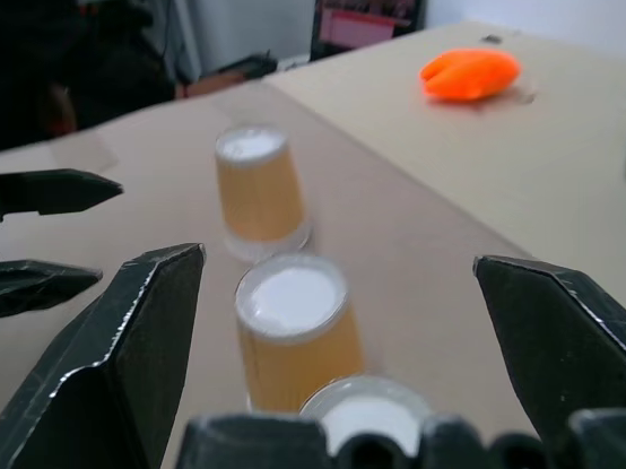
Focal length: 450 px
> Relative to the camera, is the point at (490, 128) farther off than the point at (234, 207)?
yes
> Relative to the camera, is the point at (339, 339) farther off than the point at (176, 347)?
yes
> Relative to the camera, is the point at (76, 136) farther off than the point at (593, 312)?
yes
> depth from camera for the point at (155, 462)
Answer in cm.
6.8cm
